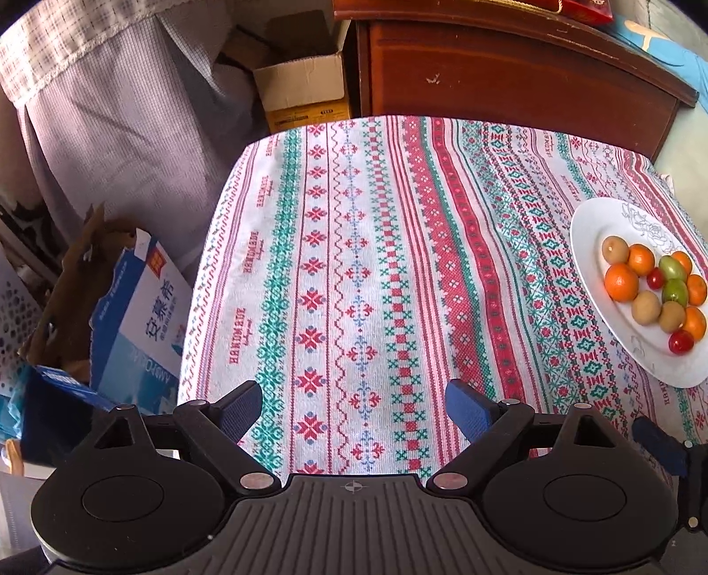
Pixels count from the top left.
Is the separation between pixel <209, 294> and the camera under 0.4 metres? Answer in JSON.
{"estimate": true}
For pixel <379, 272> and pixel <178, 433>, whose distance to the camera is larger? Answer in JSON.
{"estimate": "pixel <379, 272>"}
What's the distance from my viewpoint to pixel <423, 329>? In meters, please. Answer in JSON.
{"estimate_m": 0.211}
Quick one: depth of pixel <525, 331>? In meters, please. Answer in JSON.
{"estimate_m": 0.207}
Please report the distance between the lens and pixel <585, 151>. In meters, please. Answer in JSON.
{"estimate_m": 0.312}
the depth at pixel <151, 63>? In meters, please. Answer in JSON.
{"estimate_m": 0.253}
